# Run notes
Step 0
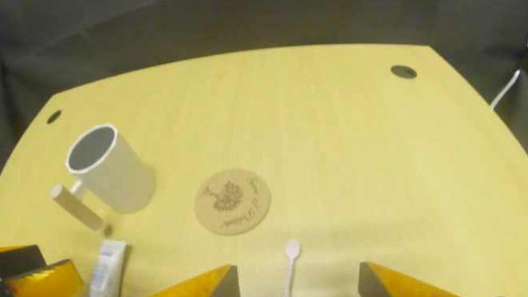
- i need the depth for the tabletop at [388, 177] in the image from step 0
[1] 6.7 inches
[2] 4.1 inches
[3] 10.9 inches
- 3
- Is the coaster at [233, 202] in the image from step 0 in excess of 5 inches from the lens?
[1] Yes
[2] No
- 1
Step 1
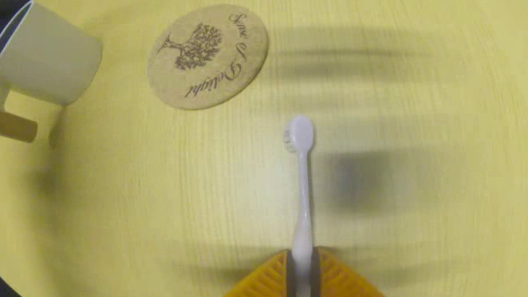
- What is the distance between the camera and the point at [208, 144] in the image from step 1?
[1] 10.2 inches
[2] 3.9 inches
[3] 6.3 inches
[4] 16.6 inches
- 3
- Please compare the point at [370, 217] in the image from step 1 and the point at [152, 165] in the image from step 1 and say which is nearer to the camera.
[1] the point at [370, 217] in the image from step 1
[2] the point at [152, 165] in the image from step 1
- 1
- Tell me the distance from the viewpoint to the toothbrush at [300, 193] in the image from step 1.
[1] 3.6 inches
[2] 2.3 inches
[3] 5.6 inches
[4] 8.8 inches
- 3
